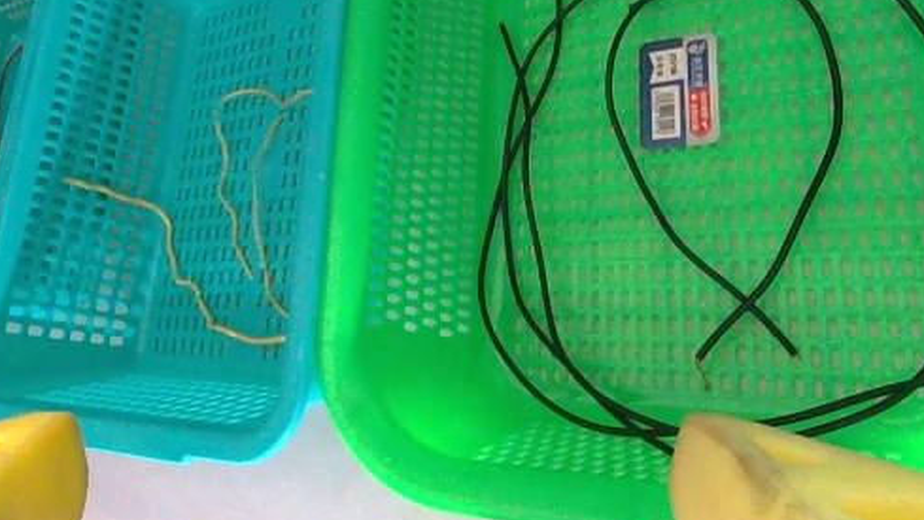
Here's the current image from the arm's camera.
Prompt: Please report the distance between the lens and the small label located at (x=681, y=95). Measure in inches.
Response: Around 13.6 in

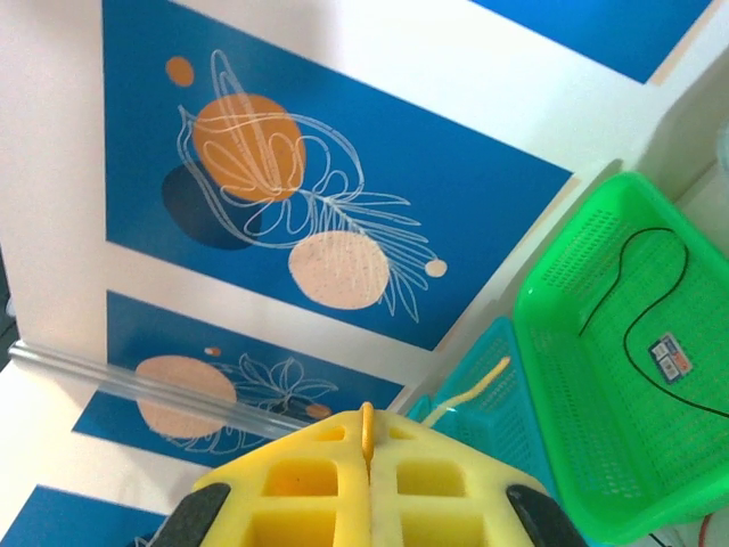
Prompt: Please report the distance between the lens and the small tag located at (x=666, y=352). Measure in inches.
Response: Around 19.9 in

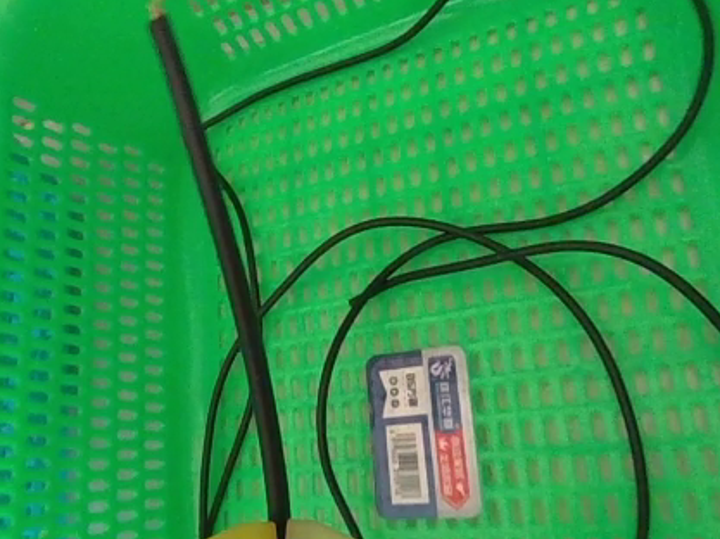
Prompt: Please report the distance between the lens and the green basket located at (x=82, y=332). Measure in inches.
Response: Around 9.7 in

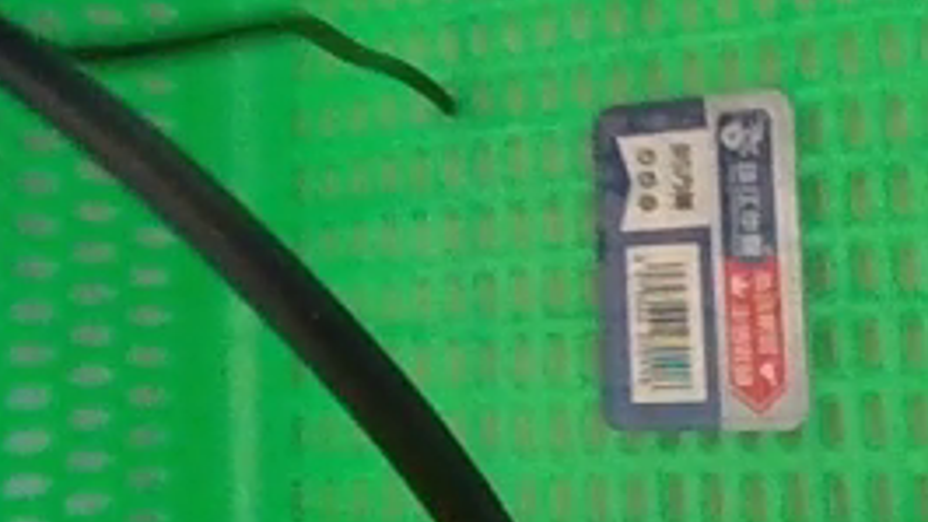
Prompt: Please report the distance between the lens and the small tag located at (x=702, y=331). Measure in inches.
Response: Around 8.9 in

